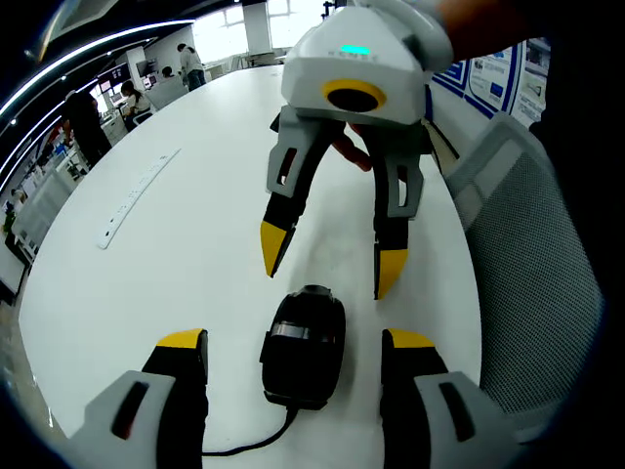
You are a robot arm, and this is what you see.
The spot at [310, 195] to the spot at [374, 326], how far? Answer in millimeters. 186 millimeters
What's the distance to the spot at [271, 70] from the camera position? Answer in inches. 42.6 inches
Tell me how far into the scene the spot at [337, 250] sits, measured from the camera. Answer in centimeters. 22.8 centimeters
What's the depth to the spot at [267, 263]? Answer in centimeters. 16.4 centimeters
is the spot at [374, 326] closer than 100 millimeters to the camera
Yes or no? no
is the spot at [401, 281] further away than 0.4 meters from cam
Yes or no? no
